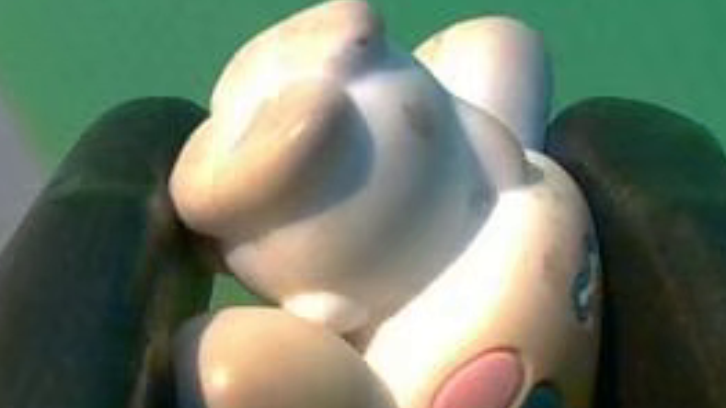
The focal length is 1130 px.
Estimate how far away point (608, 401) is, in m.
0.079
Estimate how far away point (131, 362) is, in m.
0.067
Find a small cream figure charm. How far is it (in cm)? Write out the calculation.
Location: (368, 177)
Edge pixels: (245, 284), (599, 279)
Span in pixels = √((599 − 245)² + (284 − 279)²) = 354 px
True span ≈ 2.5 cm
Depth = focal length × true span / span in pixels = 1130 × 2.5 / 354 = 8.0 cm
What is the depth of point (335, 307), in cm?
7.6
